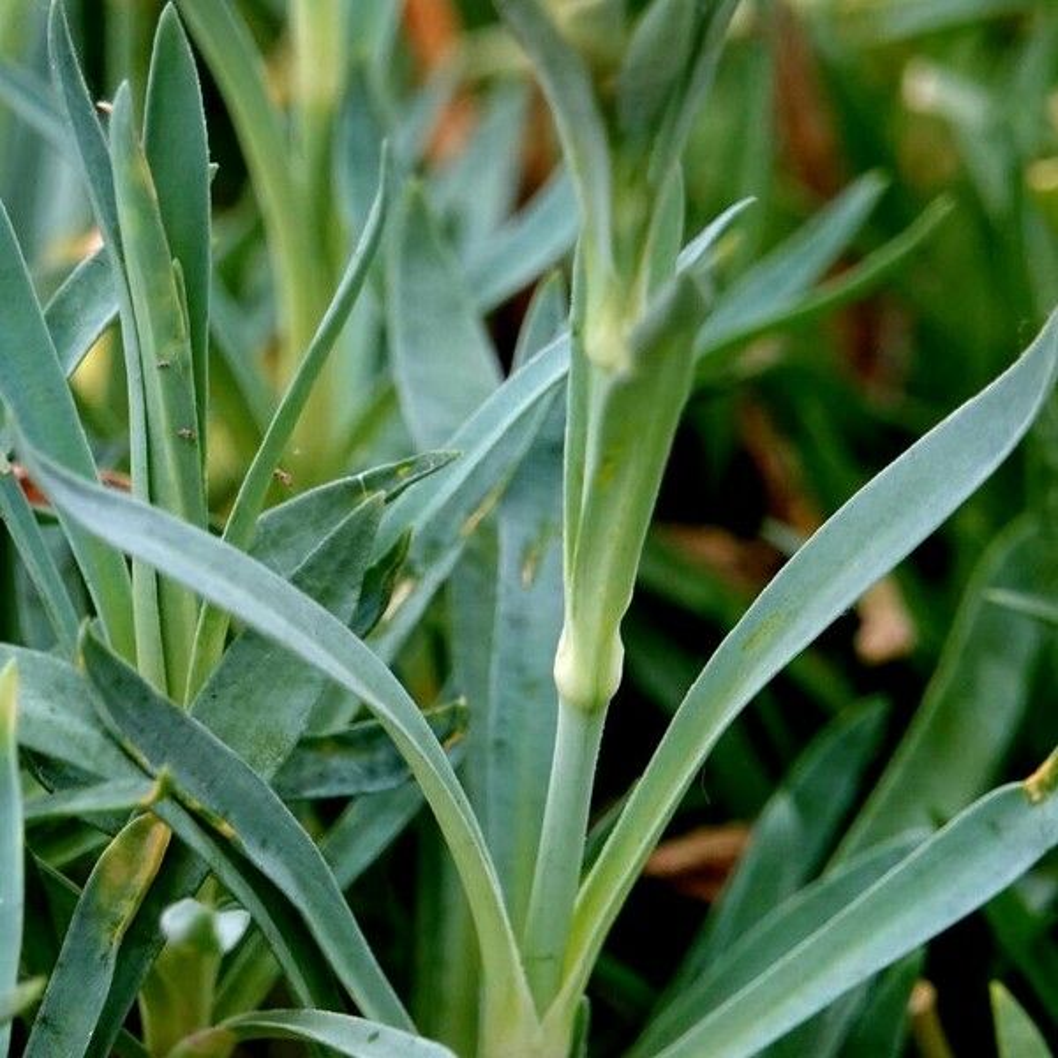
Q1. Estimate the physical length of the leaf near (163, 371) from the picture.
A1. My estimate is 7.0 cm.

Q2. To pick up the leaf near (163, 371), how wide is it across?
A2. Just about 0.6 cm.

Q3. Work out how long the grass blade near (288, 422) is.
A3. Estimated 6.7 cm.

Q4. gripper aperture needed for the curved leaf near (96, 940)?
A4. Maybe 0.6 cm.

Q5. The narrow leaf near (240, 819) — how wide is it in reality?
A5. Somewhere near 0.7 cm.

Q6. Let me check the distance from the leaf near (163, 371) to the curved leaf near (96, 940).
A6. Roughly 6.5 cm in a straight line.

